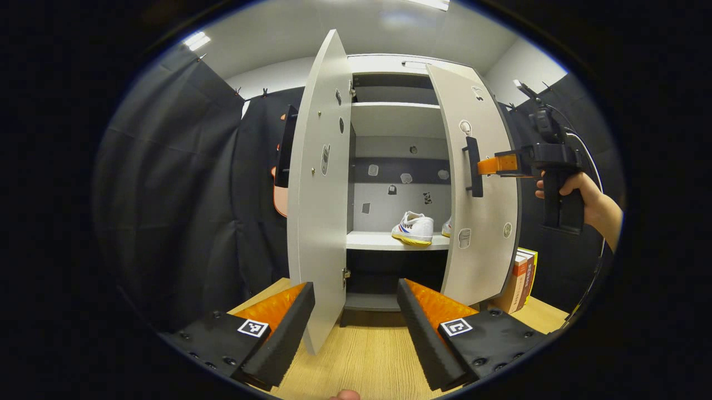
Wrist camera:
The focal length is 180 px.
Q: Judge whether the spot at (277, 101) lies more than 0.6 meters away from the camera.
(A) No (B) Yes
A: (B)
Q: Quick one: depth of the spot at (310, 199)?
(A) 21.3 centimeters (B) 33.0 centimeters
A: (A)
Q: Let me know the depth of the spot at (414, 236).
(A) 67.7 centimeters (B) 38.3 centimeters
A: (B)
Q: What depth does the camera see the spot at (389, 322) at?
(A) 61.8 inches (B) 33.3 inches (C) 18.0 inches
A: (C)
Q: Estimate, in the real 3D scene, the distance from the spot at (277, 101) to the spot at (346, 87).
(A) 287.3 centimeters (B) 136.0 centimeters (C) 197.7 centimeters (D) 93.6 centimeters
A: (D)
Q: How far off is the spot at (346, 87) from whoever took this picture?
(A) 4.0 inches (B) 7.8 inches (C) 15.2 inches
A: (C)
